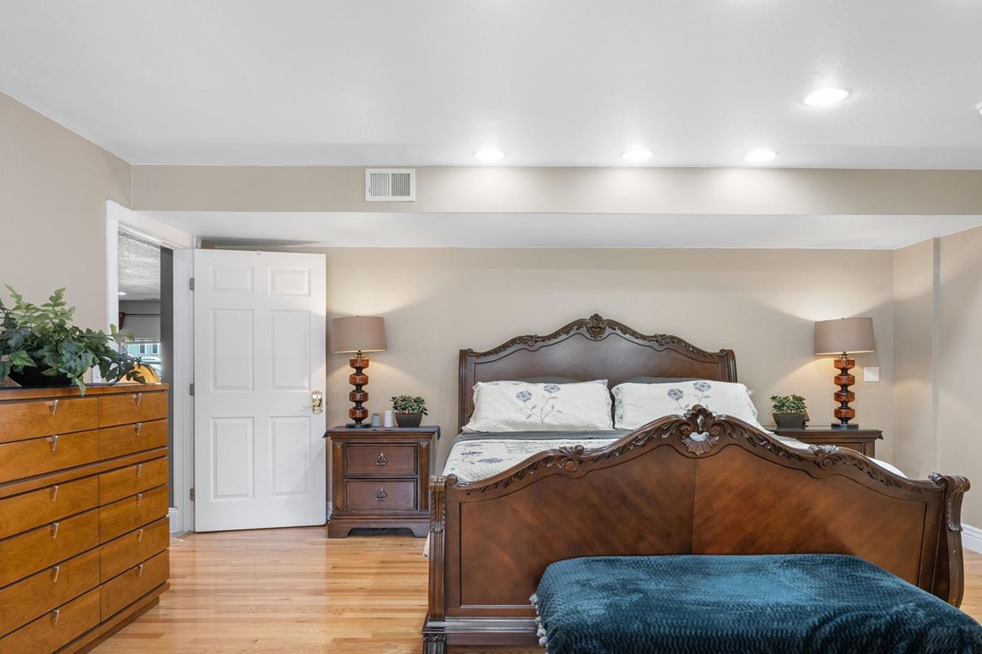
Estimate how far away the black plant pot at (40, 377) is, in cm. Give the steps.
Endpoints: (10, 378), (71, 379)
True size ≈ 22.2 cm
Size in the image = √((71 - 10)² + (379 - 378)²) = 61 px
Focal length ≈ 610 px
Depth = focal length × true size / size in the image = 610 × 22.2 / 61 = 222.0 cm
